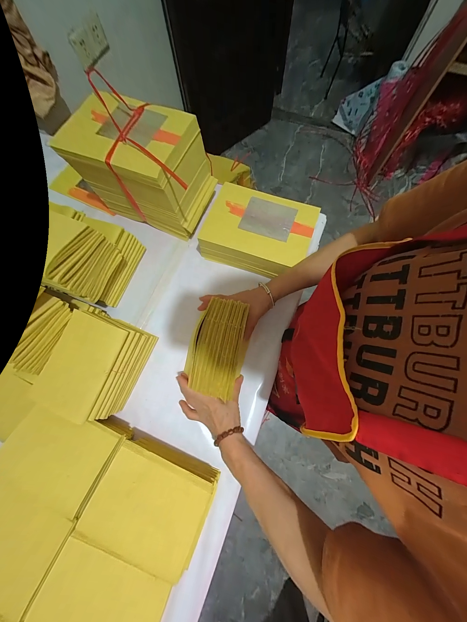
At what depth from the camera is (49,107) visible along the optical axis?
28.84 inches

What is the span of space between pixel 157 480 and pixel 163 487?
0.013 meters

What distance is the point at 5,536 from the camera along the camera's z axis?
318 mm

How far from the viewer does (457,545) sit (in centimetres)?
13.2

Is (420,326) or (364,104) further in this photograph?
(364,104)

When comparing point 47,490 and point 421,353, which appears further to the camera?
point 47,490

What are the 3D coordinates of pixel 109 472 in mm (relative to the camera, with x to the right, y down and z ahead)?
(-195, 256, 345)

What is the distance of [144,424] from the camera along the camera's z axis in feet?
1.415

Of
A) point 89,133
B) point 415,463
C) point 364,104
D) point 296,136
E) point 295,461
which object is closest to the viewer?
point 415,463

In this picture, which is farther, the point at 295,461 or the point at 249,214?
the point at 295,461

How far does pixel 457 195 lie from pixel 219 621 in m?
1.785

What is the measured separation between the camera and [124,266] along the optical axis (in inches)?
19.31

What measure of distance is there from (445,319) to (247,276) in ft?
1.310

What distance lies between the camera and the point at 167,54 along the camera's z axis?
1.341 metres

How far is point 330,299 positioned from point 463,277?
0.343ft

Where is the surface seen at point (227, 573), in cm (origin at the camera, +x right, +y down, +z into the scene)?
(-2.8, 128.6, 106.6)

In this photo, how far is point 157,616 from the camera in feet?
1.127

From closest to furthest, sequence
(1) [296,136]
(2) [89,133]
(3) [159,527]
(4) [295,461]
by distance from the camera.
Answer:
(3) [159,527] → (2) [89,133] → (4) [295,461] → (1) [296,136]

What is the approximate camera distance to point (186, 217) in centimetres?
49.5

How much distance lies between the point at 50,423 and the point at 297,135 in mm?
2494

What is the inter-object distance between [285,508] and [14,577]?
0.392 m

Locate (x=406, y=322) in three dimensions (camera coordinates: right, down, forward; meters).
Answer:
(0.137, 0.009, 0.173)

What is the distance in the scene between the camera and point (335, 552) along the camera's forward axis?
205 mm
